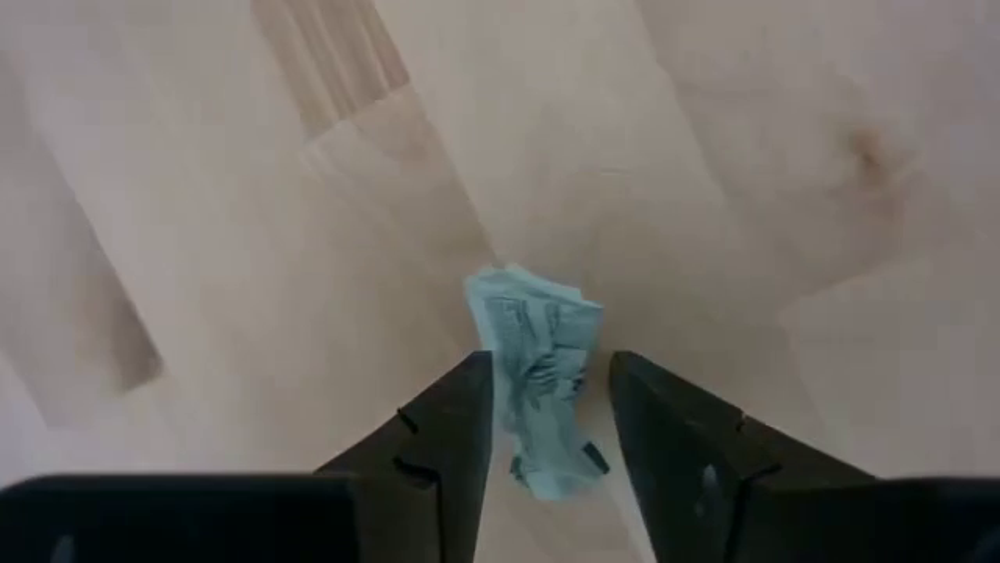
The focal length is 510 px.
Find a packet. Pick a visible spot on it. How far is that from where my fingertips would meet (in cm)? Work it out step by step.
Where the fingertips would meet: pixel (552, 371), depth ≈ 10.9 cm
Packet: pixel (535, 376), depth ≈ 10.9 cm
Ahead = object depth - fingertip depth = 10.9 - 10.9 = 0.0 cm
Right of the fingertips ≈ -0.4 cm
Down from the fingertips ≈ 0.1 cm
Straight-line distance = √(ahead² + right² + down²) = √(0.0² + (-0.4)² + 0.1²) = 0.4 cm
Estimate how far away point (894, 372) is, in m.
0.10
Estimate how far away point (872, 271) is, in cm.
9.6
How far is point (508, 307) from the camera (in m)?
0.11
